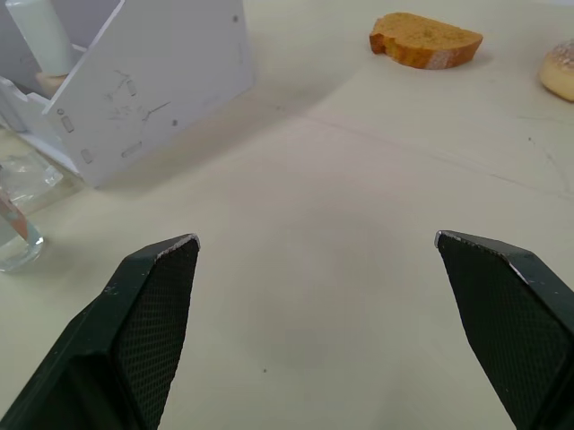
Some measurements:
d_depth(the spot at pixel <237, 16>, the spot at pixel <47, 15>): 0.10 m
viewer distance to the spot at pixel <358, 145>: 0.27 m
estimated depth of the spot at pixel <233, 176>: 0.26 m
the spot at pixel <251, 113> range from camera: 0.32 m
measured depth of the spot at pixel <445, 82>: 0.33 m
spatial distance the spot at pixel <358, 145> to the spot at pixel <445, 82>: 0.13 m
